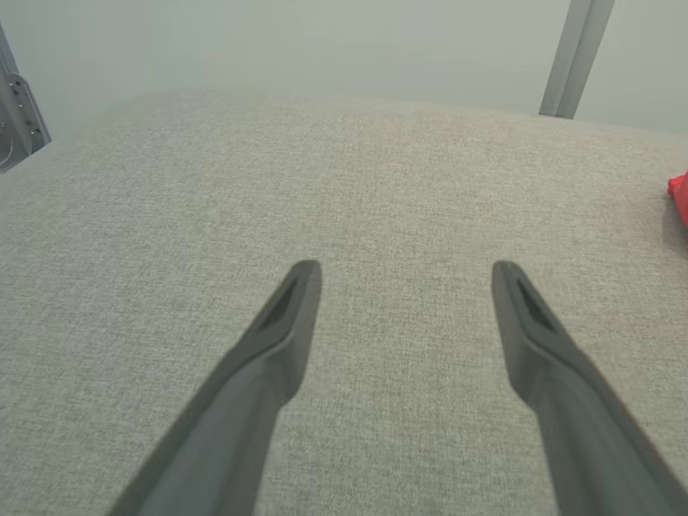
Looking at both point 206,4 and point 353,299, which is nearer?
point 353,299

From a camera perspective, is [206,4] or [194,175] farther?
[206,4]

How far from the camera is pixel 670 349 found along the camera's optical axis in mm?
199

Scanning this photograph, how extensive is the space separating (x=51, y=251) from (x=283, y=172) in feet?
0.488

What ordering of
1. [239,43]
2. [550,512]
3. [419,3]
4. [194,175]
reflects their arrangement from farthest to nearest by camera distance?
[239,43] > [419,3] > [194,175] > [550,512]

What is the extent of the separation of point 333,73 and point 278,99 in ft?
1.162

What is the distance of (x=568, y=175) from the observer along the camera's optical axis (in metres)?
0.318

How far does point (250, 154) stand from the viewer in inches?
13.44

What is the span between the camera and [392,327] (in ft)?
0.704

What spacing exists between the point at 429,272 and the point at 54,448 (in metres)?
0.186

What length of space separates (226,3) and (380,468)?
76.4 centimetres

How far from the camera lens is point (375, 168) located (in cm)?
32.3

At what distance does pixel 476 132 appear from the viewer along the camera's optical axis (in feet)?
1.257

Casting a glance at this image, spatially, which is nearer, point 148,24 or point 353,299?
point 353,299

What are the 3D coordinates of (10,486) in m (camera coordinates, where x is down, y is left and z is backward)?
(0.086, 0.125, -0.170)

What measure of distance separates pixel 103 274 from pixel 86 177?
0.118 m

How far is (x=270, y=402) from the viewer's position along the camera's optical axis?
3.14 inches

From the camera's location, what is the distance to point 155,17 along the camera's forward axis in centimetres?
74.4

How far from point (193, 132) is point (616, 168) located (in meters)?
0.357

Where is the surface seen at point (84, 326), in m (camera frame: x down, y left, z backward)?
(0.033, 0.125, -0.221)

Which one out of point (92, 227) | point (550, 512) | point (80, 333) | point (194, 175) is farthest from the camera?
point (194, 175)

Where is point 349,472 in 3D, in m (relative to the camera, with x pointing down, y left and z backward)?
(0.085, -0.003, -0.171)

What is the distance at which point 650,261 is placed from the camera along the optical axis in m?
0.243
